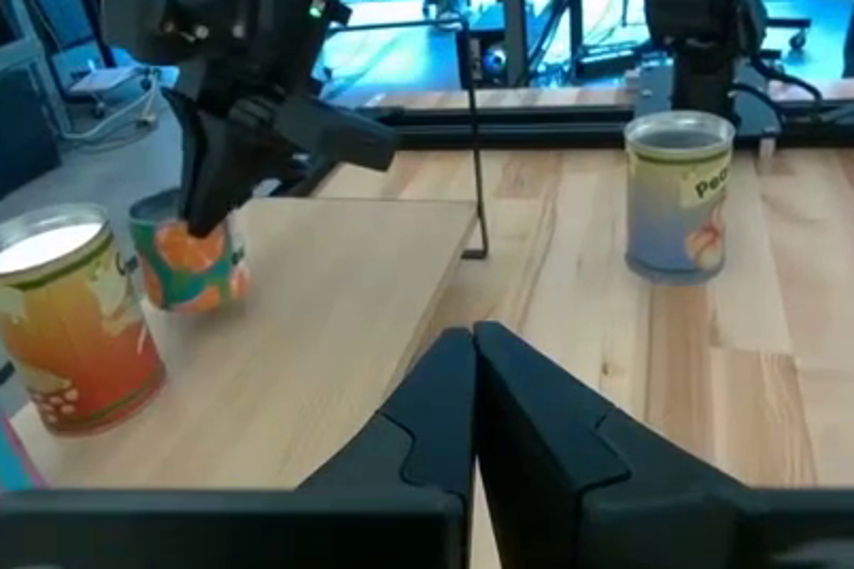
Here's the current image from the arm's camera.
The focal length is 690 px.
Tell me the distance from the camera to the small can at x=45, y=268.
319 millimetres.
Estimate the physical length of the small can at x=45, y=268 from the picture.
Best guess, 118 millimetres.
